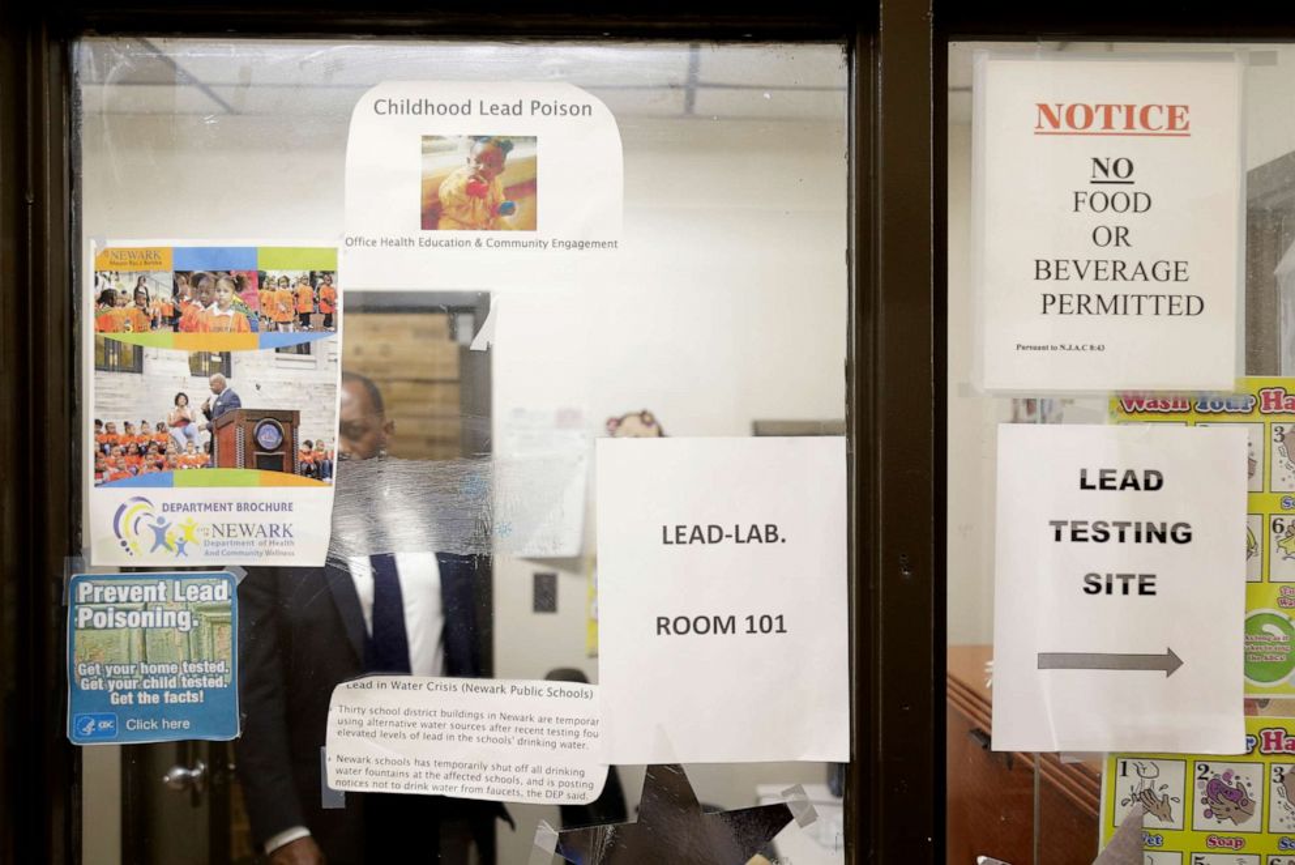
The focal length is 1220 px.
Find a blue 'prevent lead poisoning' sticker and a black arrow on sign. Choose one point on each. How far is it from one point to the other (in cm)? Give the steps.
Blue 'prevent lead poisoning' sticker: pixel (152, 657), depth: about 105.4 cm
Black arrow on sign: pixel (1110, 661), depth: about 105.6 cm
Offset in the image plane: about 82.9 cm
Depth offset = 105.6 - 105.4 = 0.2 cm
Total distance = sqrt(offset in the image plane^2 + depth offset^2) = sqrt(82.9^2 + 0.2^2) = 82.9 cm
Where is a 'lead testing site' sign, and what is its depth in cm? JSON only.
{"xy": [1119, 588], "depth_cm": 105.7}
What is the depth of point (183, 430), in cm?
105.4
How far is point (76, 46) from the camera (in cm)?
105.7
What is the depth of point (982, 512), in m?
1.060
